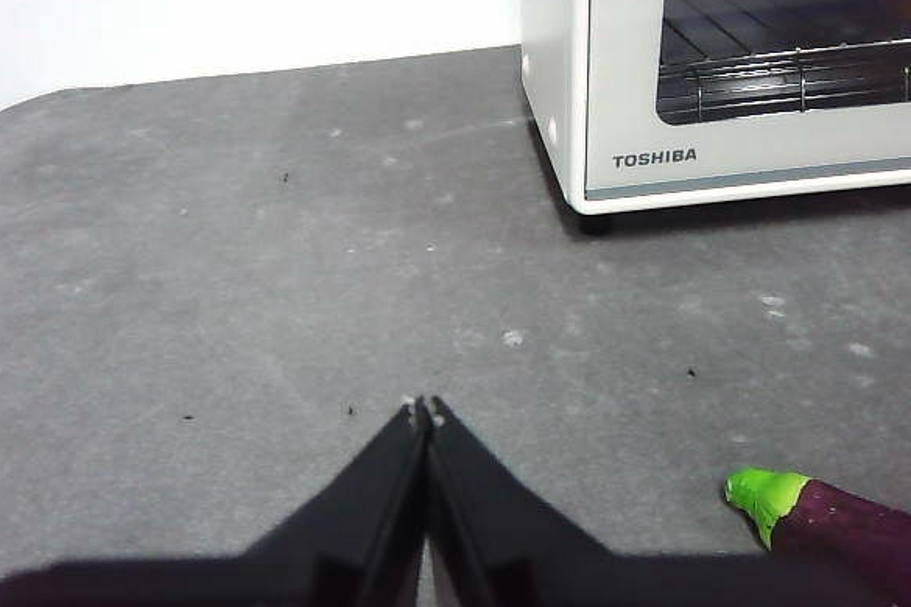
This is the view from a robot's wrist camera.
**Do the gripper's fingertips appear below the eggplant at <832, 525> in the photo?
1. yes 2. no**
2

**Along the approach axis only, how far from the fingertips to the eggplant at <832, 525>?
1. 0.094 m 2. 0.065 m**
2

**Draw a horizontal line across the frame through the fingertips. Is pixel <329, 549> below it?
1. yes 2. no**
1

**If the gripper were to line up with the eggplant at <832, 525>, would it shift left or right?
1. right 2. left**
1

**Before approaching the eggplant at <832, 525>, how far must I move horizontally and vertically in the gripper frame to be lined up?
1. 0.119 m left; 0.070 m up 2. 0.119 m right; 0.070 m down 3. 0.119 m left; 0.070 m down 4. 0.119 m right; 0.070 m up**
2

